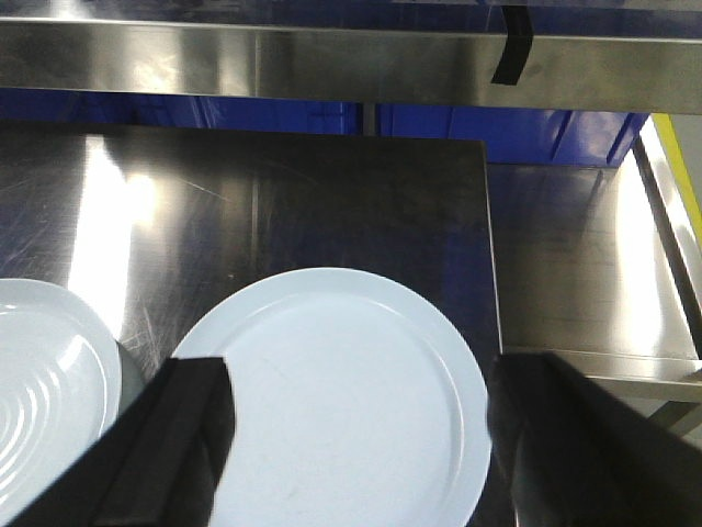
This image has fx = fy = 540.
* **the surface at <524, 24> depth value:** 378 millimeters
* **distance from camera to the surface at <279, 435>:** 303 millimeters
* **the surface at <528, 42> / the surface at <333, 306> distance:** 222 millimeters
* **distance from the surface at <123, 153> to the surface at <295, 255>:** 182 millimeters
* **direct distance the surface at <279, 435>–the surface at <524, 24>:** 313 millimeters
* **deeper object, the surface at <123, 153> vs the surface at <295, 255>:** the surface at <123, 153>
